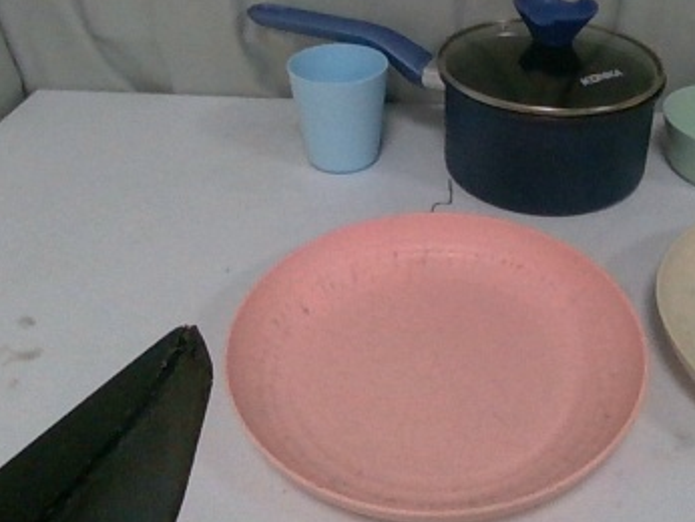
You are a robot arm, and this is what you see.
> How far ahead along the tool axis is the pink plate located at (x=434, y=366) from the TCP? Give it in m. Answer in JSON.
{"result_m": 0.259}
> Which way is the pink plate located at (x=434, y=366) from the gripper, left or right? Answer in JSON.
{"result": "left"}
